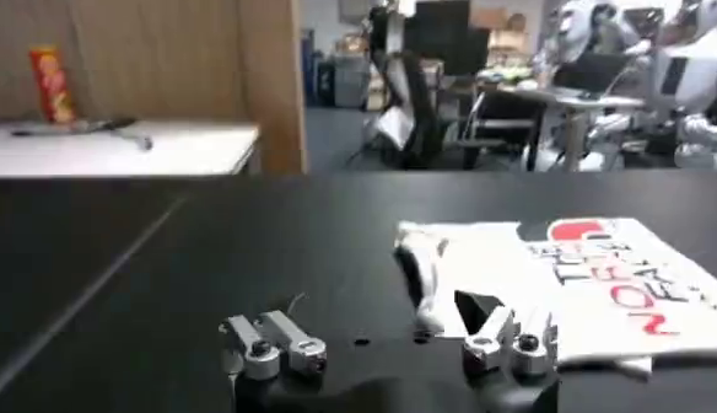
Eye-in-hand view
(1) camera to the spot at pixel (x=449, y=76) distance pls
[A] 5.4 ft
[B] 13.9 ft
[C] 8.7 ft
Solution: C
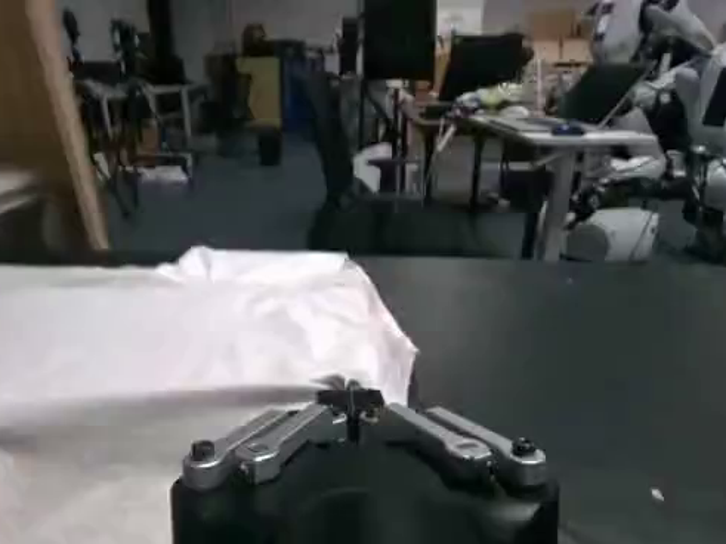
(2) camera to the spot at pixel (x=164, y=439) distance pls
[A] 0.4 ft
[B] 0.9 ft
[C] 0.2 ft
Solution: B
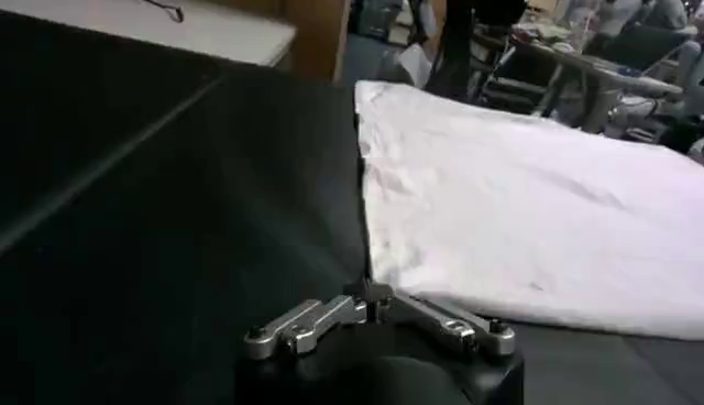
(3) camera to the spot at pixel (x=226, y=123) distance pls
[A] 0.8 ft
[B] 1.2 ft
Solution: B
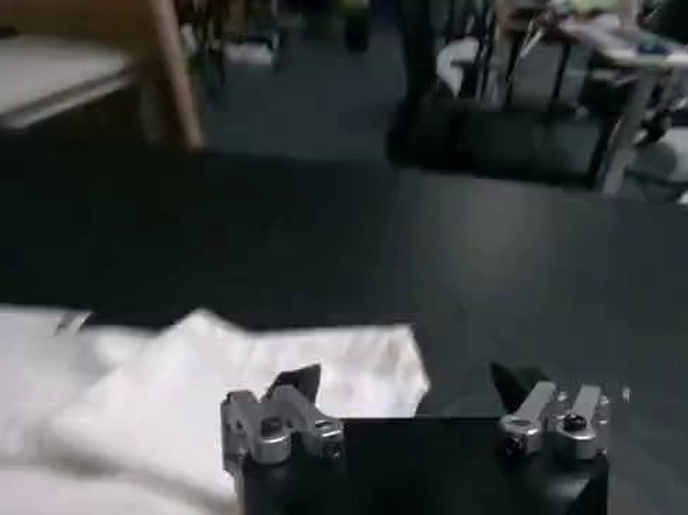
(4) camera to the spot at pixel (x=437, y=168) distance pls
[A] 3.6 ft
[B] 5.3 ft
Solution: B
